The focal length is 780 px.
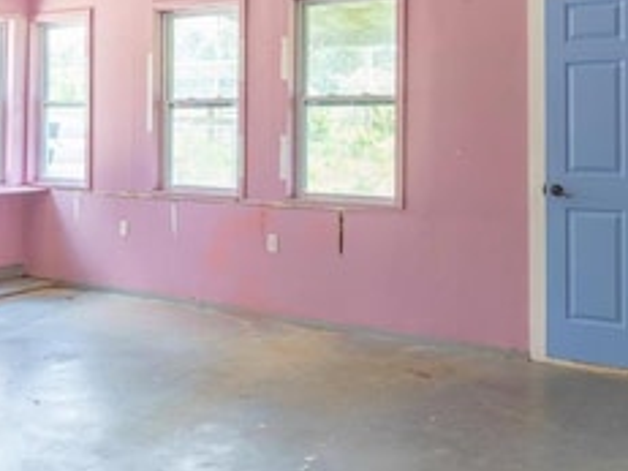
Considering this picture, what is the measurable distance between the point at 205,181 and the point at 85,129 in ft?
4.00

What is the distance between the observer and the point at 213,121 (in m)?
5.60

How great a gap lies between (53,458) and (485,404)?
1870 millimetres

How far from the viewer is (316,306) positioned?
16.8 ft

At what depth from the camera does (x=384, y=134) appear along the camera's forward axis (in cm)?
484

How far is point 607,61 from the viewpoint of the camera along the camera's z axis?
3.96 metres

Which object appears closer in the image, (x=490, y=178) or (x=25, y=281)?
(x=490, y=178)

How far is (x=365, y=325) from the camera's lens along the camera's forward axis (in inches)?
195

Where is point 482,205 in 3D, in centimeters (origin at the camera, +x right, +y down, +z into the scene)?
(96, -19, 445)

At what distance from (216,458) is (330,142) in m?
2.43

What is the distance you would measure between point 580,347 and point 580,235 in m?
0.59

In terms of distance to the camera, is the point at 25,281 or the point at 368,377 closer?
the point at 368,377

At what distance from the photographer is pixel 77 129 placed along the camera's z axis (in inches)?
248

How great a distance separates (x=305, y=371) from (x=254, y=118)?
6.09ft

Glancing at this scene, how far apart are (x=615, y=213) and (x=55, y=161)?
14.6 ft

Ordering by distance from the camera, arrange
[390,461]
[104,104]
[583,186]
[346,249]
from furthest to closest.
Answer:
[104,104] > [346,249] > [583,186] > [390,461]

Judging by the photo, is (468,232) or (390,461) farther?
(468,232)

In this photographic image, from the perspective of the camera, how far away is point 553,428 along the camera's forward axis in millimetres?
3447

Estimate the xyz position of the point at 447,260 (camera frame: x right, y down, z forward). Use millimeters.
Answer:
(776, 116, 4612)

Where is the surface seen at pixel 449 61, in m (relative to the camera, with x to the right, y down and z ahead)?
(0.79, -1.03, 4.44)

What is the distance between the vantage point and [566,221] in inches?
165

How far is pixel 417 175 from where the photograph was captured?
4.65 meters

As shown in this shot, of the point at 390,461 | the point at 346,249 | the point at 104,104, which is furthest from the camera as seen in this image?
the point at 104,104
